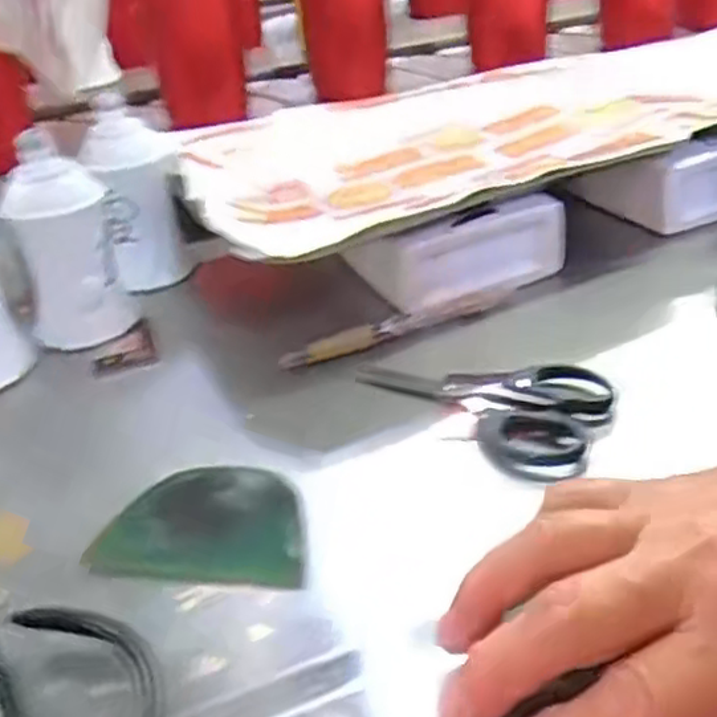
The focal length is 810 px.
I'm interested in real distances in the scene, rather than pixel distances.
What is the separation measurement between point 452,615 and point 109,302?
1.019 ft

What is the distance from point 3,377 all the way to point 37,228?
83 mm

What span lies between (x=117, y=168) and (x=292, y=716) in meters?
0.35

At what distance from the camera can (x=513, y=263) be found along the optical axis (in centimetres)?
47.2

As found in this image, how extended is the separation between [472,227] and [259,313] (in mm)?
175

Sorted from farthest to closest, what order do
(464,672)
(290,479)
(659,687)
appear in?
(290,479) → (464,672) → (659,687)

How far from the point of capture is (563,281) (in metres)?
0.48

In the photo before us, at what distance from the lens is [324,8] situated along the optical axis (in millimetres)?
736

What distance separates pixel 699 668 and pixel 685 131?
0.41 m

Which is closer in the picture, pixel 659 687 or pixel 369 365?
pixel 659 687

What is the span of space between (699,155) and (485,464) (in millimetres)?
281

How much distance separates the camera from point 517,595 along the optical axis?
245 mm

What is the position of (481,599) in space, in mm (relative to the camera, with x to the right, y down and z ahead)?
(37, 73, 249)

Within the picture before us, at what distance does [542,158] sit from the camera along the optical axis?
514mm

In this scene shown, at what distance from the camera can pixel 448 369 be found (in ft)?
1.37

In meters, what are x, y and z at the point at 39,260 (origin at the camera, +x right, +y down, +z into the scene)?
(-0.176, -0.054, 0.454)

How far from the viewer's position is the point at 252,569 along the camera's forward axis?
31.6 cm

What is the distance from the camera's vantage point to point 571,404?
37.2 cm

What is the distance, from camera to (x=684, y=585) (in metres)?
0.22

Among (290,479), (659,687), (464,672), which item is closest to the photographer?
(659,687)

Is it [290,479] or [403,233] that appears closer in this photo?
[290,479]

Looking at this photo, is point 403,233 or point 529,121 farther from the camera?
point 529,121

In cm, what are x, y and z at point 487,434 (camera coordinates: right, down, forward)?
(5.8, 3.4, 36.7)
